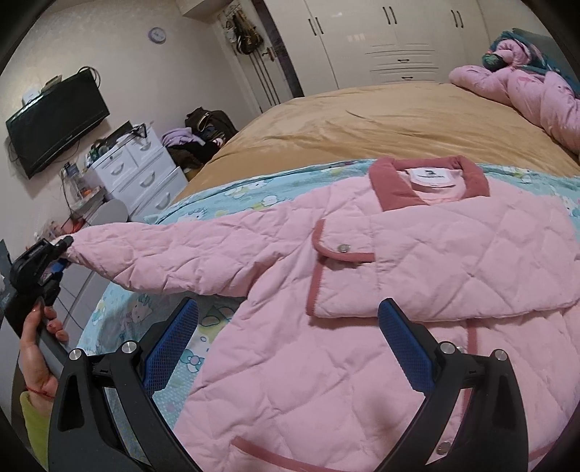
[INFO] additional distance the tan blanket located at <363, 123> beyond the point at <202, 244>: 33.3 cm
[INFO] estimated 3D distance, the pink quilted jacket located at <417, 254> to the tan blanket located at <363, 123>: 63.7 cm
[INFO] estimated 3D distance, the point at <324, 210> to the Hello Kitty sheet located at <232, 189>: 32.4 cm
[INFO] distance camera to the Hello Kitty sheet located at <232, 189>: 58.7 cm
[INFO] sensor-to-pink quilted jacket located at <417, 254> distance: 20.5 cm
[INFO] camera-nearest of the point at <207, 247> and the point at <318, 81>: the point at <207, 247>
